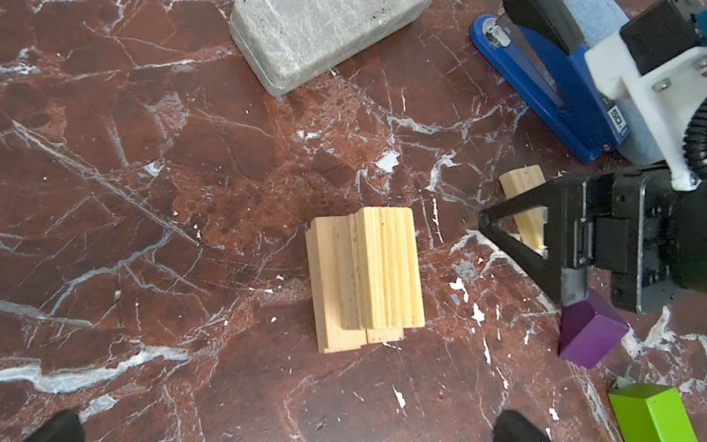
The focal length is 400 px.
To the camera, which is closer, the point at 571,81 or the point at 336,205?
the point at 336,205

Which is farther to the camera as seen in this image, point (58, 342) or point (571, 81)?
point (571, 81)

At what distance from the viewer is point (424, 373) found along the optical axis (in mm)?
291

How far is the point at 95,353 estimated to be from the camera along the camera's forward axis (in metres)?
0.22

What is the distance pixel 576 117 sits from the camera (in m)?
0.37

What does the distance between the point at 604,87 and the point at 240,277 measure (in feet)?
0.80

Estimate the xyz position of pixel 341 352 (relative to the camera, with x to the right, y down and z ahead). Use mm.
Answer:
(-10, 81, 273)

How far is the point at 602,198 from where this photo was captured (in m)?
0.24

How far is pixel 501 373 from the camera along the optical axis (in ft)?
1.02

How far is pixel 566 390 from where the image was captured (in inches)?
12.90

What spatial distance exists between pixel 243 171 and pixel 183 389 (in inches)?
5.39

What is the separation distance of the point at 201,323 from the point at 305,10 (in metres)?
0.21

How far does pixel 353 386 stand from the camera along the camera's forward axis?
0.27 meters

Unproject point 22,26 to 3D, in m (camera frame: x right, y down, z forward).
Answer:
(-0.230, -0.126, 0.244)

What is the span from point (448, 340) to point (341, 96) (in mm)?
188

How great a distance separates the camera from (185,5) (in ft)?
0.95

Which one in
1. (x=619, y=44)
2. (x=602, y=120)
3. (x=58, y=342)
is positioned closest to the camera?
(x=58, y=342)
